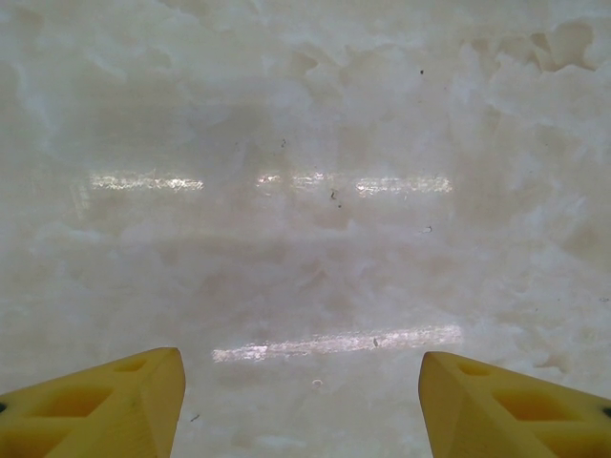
What's the depth of point <334, 398> in this frame, in millimeters? Roughly is fine. Reply in plain English. -> 215 millimeters or so.
Estimate, in the real 3D scene, the distance from point <236, 156> to point <334, 398>. [millimeters] Roughly is fine. Reply in plain English. -> Looks like 145 millimeters.
In the actual world, point <337, 35> is how far from point <129, 336>, in millimeters? Roughly is fine. Reply in plain English. -> My estimate is 182 millimeters.
Nearer to camera: point <56, 328>, or point <584, 112>? Reply in plain English. -> The closer one is point <56, 328>.
Could you check if point <129, 336> is closer to the camera than 400 millimeters? Write 1 for yes and 0 for no. -> 1
Let me know the depth of point <362, 48>. [millimeters] Roughly is fine. Reply in plain English. -> Close to 187 millimeters.
Point <337, 35> is how far from the camera, in millimeters? Roughly is fine. Reply in plain English. -> Roughly 184 millimeters from the viewpoint.
what depth is point <236, 156> at
[millimeters] Roughly is fine. Reply in plain English. -> It's about 184 millimeters away.
